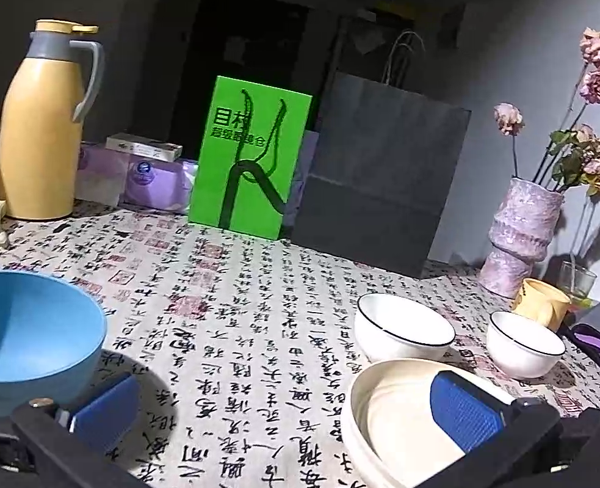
1. If you measured straight from the spot at x=438, y=64 to the spot at x=359, y=270 with a ruler, what would you get? Answer in a sentence.
I get 228.8 centimeters.
2. If you measured straight from the spot at x=41, y=427 to the spot at x=296, y=80 with a ruler, what would you get? Answer in a sentence.
I get 492.0 centimeters.
3. If you measured straight from the spot at x=81, y=211 to the spot at x=591, y=335 with a ruler, what would you get? Answer in a sentence.
I get 92.1 centimeters.
4. Depth reading at the spot at x=438, y=64? Answer in a sentence.
It's roughly 261.6 centimeters from the lens.
